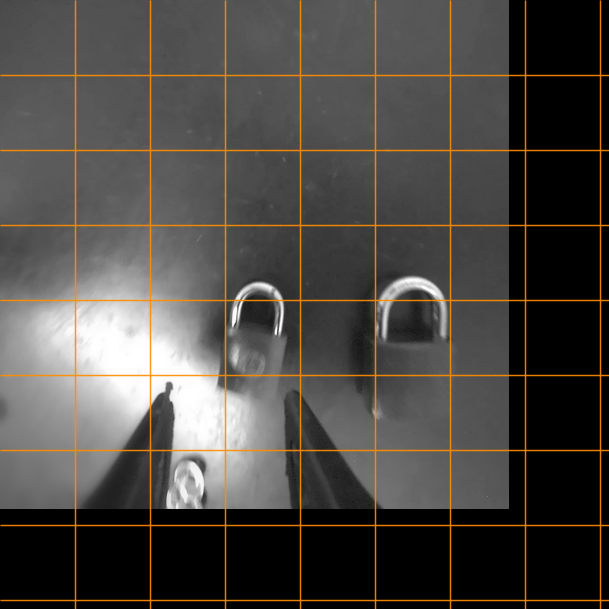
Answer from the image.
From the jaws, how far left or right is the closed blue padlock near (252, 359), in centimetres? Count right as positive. 1.0
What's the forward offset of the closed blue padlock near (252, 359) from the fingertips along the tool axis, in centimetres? 1.9
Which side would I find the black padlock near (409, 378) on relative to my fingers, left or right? right
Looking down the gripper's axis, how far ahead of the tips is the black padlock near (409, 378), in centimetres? 1.3
